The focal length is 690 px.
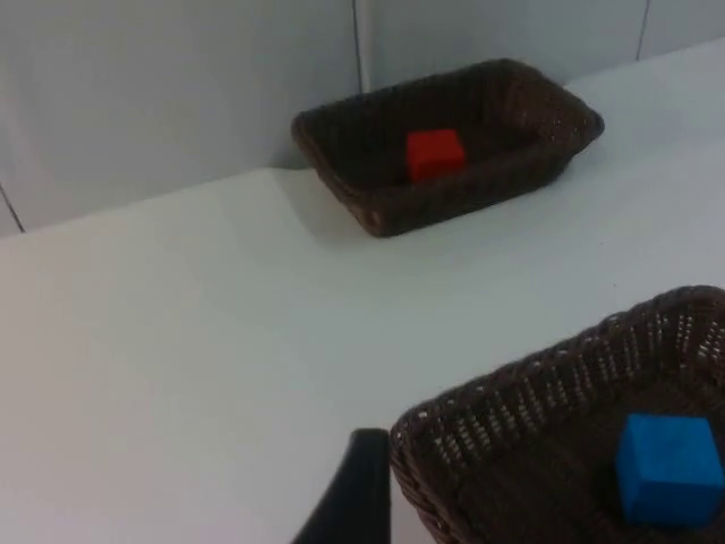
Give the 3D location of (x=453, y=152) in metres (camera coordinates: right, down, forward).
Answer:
(0.086, -0.131, 0.689)

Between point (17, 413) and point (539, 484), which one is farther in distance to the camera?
point (17, 413)

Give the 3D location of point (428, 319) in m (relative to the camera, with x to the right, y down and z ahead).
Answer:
(0.055, 0.031, 0.616)

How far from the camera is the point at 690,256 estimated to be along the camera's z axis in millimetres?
656

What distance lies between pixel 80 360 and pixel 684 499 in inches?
18.84

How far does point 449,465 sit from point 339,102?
17.61 inches

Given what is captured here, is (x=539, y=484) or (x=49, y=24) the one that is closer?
(x=539, y=484)

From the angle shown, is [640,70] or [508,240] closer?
[508,240]

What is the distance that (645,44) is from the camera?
93.5 cm

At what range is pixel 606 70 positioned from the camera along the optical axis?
93.5 cm

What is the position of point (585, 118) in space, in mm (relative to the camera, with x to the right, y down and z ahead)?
(226, -171, 723)

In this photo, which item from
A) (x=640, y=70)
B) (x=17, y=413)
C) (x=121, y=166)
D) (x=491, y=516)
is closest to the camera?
(x=491, y=516)

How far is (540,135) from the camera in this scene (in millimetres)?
780

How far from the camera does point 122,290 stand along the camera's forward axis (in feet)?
2.197

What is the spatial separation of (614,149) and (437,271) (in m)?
0.292

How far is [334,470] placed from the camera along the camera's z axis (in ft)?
1.665

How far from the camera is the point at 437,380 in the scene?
22.16 inches

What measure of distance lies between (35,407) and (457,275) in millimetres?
380

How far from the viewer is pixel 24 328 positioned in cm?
63.8

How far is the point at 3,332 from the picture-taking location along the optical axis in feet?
2.088

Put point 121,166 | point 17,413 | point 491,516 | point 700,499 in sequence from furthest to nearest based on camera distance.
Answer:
1. point 121,166
2. point 17,413
3. point 491,516
4. point 700,499

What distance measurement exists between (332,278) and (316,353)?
0.096 metres

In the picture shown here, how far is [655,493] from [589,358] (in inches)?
4.30
